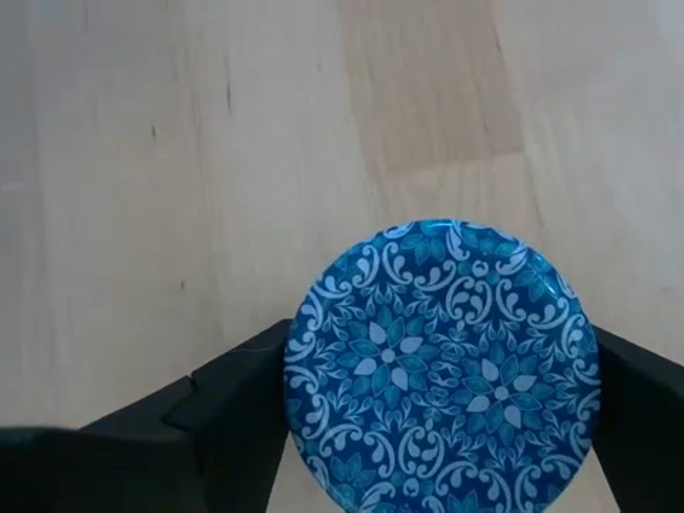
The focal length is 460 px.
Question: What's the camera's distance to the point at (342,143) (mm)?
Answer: Around 137mm

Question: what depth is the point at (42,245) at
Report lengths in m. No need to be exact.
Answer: Around 0.14m

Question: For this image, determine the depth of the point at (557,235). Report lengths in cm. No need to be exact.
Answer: Around 13cm

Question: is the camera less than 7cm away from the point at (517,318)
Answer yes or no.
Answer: No

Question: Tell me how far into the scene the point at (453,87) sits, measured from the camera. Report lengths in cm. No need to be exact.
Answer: Around 14cm

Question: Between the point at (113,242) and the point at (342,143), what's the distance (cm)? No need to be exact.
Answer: Around 7cm

